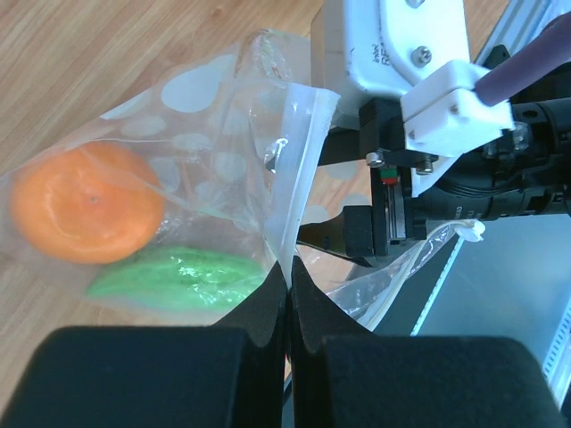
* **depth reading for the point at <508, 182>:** 15.7 centimetres
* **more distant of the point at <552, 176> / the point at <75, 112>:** the point at <75, 112>
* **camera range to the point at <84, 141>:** 24.2 centimetres
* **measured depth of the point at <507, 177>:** 15.7 centimetres
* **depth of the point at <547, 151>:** 15.1 centimetres
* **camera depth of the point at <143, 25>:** 26.1 centimetres
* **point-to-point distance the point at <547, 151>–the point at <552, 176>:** 1.2 centimetres
